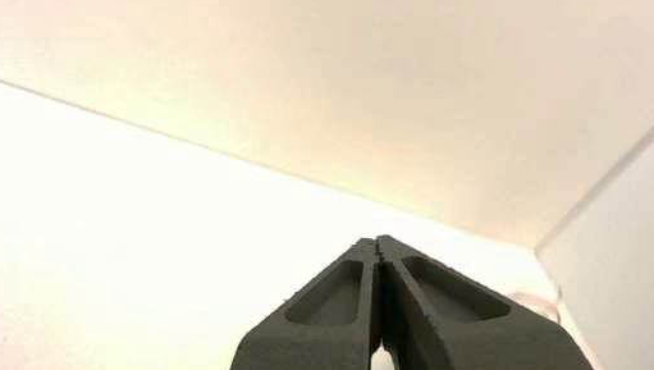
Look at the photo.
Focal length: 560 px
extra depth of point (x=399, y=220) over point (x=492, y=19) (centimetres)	17
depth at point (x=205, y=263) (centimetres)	61
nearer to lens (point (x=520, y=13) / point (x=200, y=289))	point (x=200, y=289)
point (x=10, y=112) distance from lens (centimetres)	62
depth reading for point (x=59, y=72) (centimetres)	66
